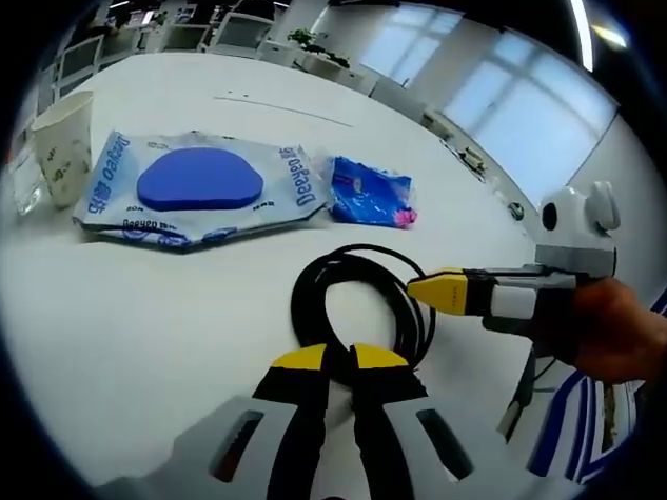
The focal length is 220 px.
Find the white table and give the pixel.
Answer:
(123, 302)

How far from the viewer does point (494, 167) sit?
1.77m

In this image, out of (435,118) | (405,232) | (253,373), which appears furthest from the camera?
(435,118)

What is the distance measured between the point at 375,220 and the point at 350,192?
0.04m

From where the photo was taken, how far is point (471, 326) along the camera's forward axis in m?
0.21

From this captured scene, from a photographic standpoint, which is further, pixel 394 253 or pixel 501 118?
pixel 501 118

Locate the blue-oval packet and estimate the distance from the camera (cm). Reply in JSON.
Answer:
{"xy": [198, 186], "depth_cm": 14.2}

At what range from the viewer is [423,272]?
0.713 feet

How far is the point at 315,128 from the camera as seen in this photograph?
331mm

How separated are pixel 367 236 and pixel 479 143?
100.51 inches

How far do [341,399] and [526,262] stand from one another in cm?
85.0

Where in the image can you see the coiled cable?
(359, 302)

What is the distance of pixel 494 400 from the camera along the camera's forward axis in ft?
0.52

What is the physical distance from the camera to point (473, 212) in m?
0.49

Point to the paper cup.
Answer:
(62, 145)

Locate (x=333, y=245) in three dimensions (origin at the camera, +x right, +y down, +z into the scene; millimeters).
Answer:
(0, -4, 189)

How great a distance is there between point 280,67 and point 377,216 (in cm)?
80.8

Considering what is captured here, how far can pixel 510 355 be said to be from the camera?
0.22 meters

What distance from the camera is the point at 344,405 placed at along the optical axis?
0.11 m

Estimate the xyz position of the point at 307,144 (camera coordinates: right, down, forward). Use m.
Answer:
(-0.037, -0.144, 0.280)

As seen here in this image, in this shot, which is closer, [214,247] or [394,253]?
[214,247]

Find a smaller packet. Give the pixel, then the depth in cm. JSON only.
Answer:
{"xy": [371, 192], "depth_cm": 25.4}
